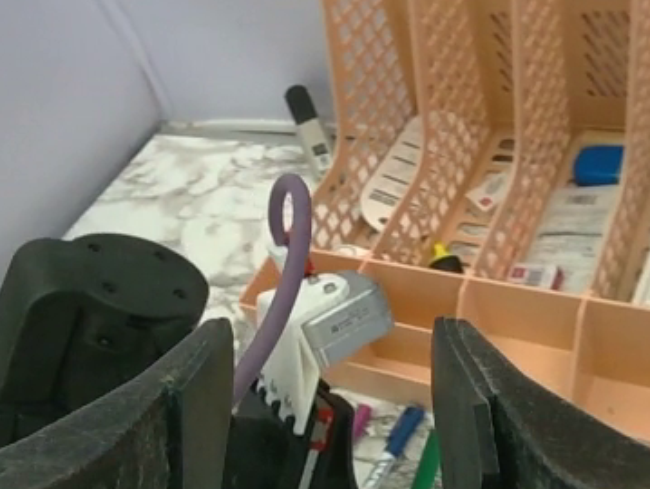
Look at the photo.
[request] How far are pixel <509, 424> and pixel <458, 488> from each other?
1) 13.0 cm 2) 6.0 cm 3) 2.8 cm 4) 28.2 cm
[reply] 3) 2.8 cm
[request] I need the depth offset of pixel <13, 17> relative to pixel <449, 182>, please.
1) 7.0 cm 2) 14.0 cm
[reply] 2) 14.0 cm
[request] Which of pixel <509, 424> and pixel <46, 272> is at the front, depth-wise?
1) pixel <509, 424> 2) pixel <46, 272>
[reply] 1) pixel <509, 424>
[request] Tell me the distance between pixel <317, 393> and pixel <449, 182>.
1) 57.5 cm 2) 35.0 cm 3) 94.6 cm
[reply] 2) 35.0 cm
